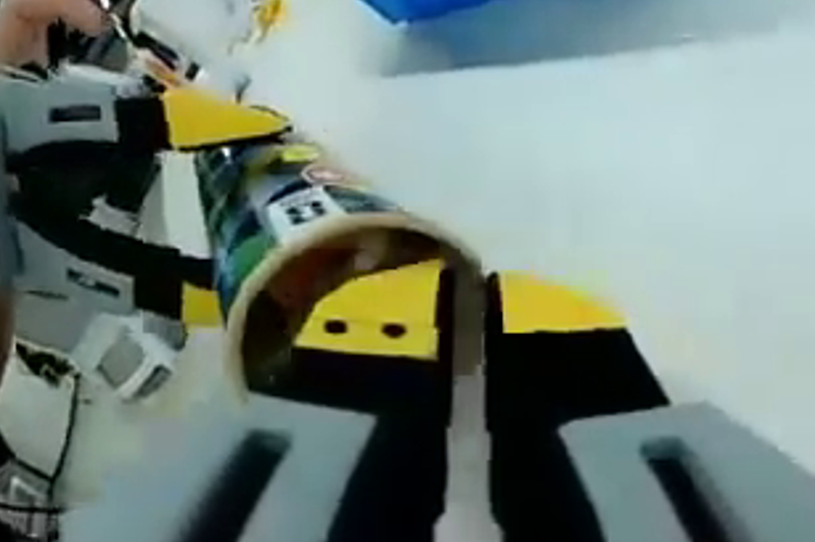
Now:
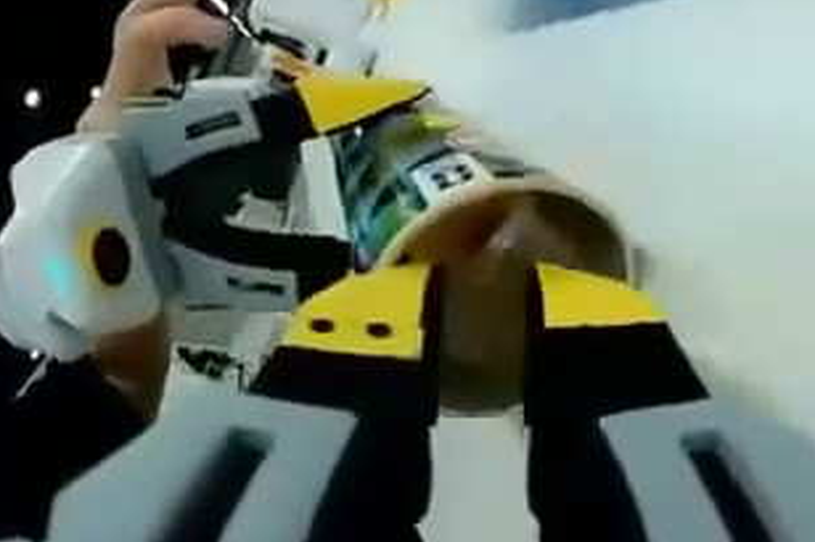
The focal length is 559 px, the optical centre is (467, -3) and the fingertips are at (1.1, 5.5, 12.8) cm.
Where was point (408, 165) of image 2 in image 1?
[266, 197]
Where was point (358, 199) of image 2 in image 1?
[222, 222]
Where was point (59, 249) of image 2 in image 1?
out of view
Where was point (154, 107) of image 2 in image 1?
[23, 80]
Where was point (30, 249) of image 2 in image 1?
out of view
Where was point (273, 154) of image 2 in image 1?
[132, 158]
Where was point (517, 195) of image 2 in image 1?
[375, 230]
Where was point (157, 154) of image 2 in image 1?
[18, 129]
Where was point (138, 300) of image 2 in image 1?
out of view
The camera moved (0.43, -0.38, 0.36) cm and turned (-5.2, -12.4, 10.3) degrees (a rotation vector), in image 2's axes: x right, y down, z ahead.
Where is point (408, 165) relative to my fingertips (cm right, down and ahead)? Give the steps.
In image 1: (266, 197)
Lens distortion: too large to triangulate
Depth ≈ 14.9 cm
Right of the camera = (x − centre x) × depth ÷ focal length = (408 − 467) × 14.9 ÷ 559 = -1.6 cm
Down from the camera = (y − centre y) × depth ÷ focal length = (165 − (-3)) × 14.9 ÷ 559 = 4.5 cm
From the fingertips = (right, down, depth) − fingertips = (-1.6, 4.5, 14.9) − (1.1, 5.5, 12.8) = (-2.7, -1.0, 2.1) cm
If I closed now, would that point be between the fingertips? no
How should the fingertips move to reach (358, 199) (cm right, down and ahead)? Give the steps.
In image 1: (222, 222)
Lens distortion: too large to triangulate
Depth ≈ 16.0 cm
Right of the camera ≈ -3.3 cm
Down from the camera ≈ 6.2 cm
From the fingertips = (right, down, depth) − fingertips = (-3.3, 6.2, 16.0) − (1.1, 5.5, 12.8) = (-4.4, 0.7, 3.2) cm
If I closed now, would that point be between the fingertips? no
